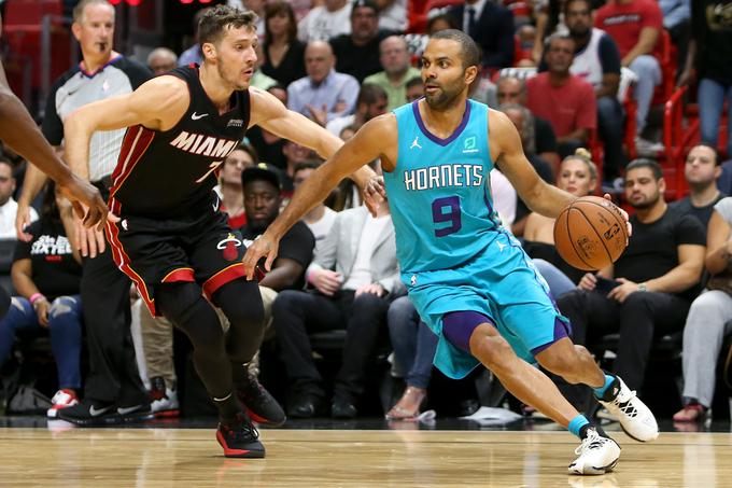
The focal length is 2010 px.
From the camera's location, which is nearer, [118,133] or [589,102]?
[118,133]

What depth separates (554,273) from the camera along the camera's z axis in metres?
12.0

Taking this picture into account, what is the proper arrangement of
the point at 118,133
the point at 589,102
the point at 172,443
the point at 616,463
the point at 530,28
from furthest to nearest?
1. the point at 530,28
2. the point at 589,102
3. the point at 118,133
4. the point at 172,443
5. the point at 616,463

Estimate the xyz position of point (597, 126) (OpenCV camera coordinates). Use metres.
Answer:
(1.86, -0.94, 16.10)

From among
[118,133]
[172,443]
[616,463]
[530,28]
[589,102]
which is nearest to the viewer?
[616,463]

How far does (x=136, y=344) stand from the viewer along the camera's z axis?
12834mm

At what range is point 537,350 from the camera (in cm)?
801

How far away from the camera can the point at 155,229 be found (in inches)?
346

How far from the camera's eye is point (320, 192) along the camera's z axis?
8313 mm

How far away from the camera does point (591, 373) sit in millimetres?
8125

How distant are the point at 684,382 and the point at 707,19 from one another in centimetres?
514

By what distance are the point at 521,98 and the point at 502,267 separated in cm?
736

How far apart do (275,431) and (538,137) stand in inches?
185

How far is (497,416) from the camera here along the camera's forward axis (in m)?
11.7

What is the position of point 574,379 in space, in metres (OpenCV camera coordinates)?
(0.84, 0.55, 8.11)

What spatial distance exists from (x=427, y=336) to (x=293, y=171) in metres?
3.62

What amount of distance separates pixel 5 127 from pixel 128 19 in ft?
50.0

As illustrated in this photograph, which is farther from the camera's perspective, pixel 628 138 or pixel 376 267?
pixel 628 138

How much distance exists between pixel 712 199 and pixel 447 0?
7128 millimetres

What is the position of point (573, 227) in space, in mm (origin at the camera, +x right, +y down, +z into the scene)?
(847, -66, 8213)

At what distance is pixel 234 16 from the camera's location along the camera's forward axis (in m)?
8.70

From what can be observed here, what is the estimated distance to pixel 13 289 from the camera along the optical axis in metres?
13.6

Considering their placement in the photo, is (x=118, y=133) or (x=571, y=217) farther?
(x=118, y=133)
